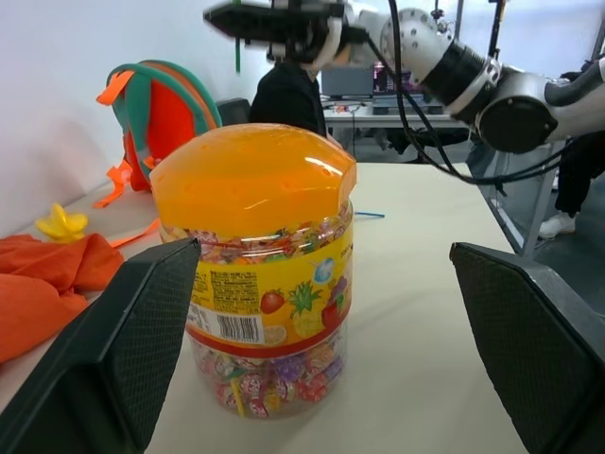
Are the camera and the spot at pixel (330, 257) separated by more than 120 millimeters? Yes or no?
yes

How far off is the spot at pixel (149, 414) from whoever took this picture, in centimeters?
6.8 centimeters

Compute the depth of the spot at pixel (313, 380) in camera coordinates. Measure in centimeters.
27.1 centimeters

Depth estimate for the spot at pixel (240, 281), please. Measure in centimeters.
21.5 centimeters

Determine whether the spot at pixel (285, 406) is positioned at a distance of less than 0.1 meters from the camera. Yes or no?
no

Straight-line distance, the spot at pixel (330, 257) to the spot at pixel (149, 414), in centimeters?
16.7 centimeters

